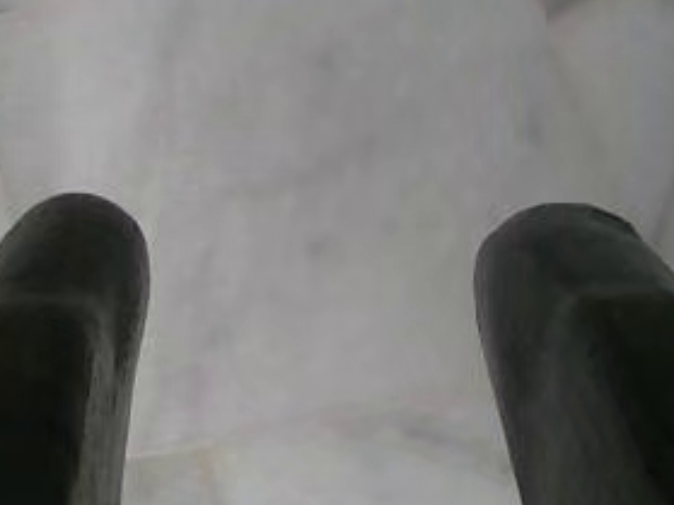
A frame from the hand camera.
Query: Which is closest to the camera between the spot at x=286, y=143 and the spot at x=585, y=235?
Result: the spot at x=585, y=235
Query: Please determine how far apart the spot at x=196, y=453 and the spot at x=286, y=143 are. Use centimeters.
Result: 21.6 centimetres
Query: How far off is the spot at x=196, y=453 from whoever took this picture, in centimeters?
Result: 66.4 centimetres
